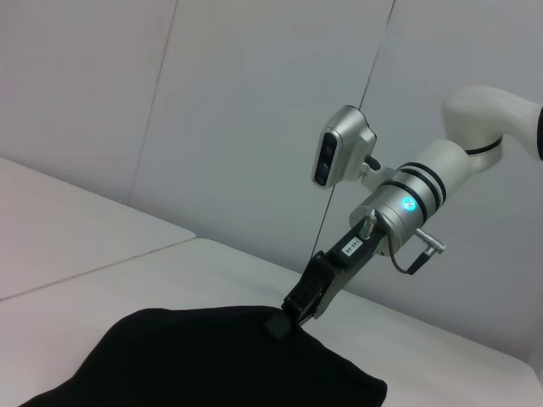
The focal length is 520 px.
What's the distance between the shirt @ (213, 365) and the point at (360, 89)? [millimetres]

about 556 millimeters

Range to the point at (329, 95)? [millimetres]

about 856 millimeters

Work out how far the point at (24, 139) is from the camera's viewpoint. [millimetres]

about 1012 millimeters

how far behind the shirt @ (213, 365), depth-wise, is the point at (215, 36)? [millimetres]

about 459 millimeters

Now find how far the point at (329, 95) is from the point at (436, 69). [millimetres]

about 169 millimeters

Estimate the distance from the camera to the point at (360, 89). [millimetres]

about 842 millimeters

Depth check: is the point at (185, 350) in front of the point at (436, 69) from the camera's point of view? (Y/N)

Y

I'm wondering how far the point at (215, 36) is from the point at (519, 190). [millimetres]

about 554 millimeters

